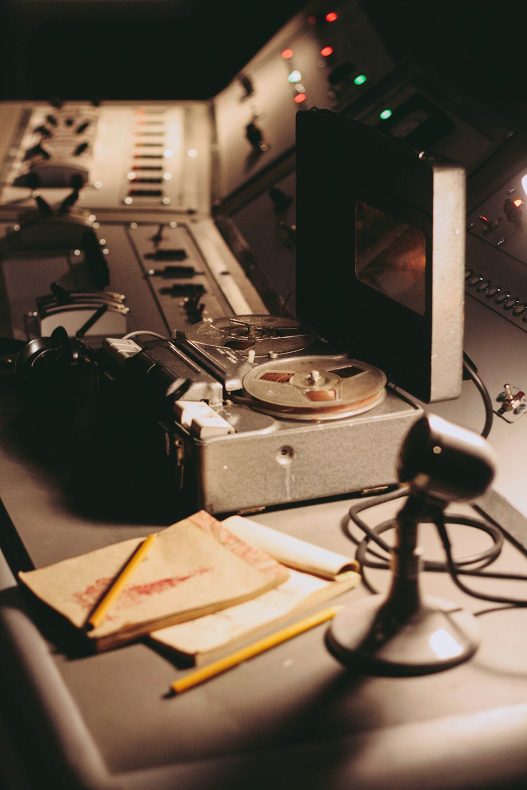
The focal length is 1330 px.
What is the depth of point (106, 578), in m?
1.096
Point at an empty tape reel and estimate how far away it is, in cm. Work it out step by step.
Pixel: (314, 388)
Edge pixels: (243, 388), (384, 386)
Apparent span = √((384 − 243)² + (388 − 386)²) = 141 px
Real span ≈ 13.4 cm
Depth = focal length × real span ÷ apparent span = 1330 × 13.4 ÷ 141 = 126.4 cm
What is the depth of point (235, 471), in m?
1.191
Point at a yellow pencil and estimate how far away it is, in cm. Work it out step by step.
Pixel: (254, 650)
Edge pixels: (172, 688), (340, 606)
Apparent span = √((340 − 172)² + (688 − 606)²) = 187 px
Real span ≈ 14.5 cm
Depth = focal length × real span ÷ apparent span = 1330 × 14.5 ÷ 187 = 103.1 cm
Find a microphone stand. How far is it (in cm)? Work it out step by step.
Pixel: (403, 615)
Edge pixels: (392, 674), (426, 500)
Apparent span = √((426 − 392)² + (674 − 500)²) = 177 px
Real span ≈ 13.7 cm
Depth = focal length × real span ÷ apparent span = 1330 × 13.7 ÷ 177 = 102.9 cm
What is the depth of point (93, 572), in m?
1.104
